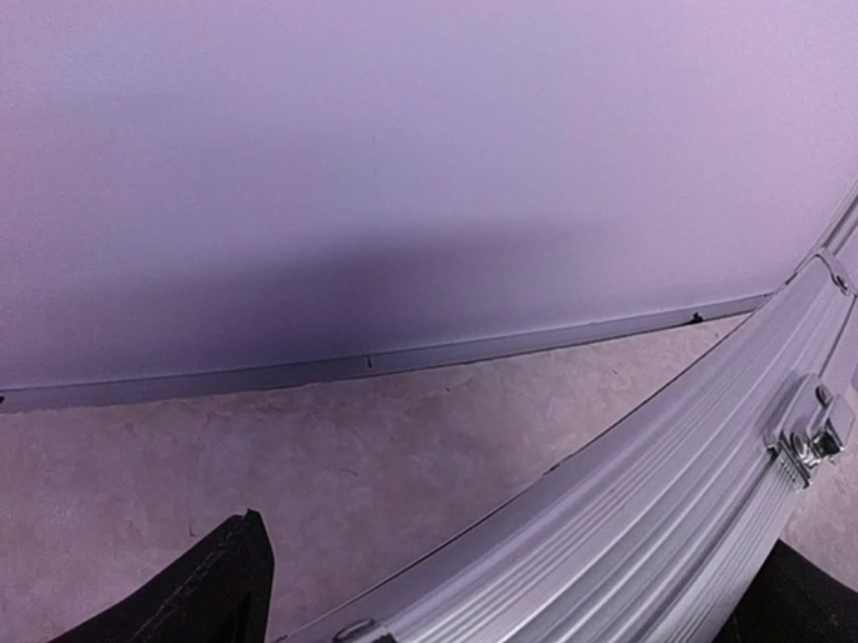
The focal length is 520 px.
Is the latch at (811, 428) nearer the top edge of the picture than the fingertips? yes
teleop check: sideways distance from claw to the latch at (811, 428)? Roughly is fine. right: 6 centimeters
